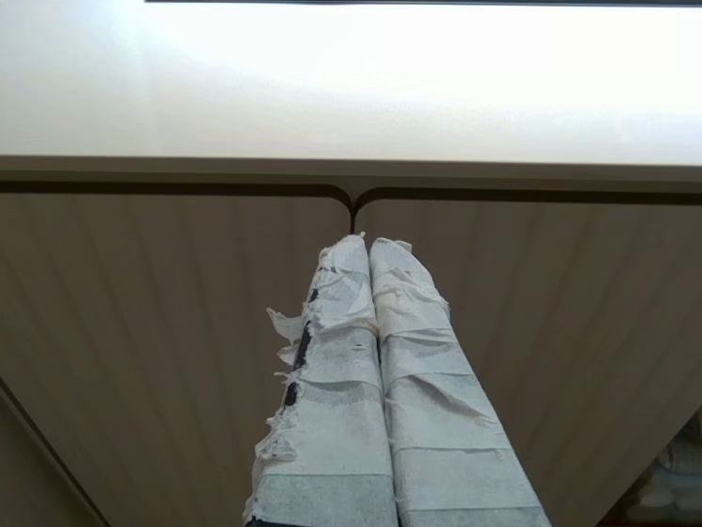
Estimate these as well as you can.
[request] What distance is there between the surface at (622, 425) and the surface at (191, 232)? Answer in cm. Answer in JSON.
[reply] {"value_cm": 57.3}
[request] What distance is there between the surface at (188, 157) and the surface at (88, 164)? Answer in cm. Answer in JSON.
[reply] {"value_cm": 8.2}
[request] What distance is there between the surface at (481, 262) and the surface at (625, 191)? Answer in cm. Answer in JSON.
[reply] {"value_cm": 12.8}
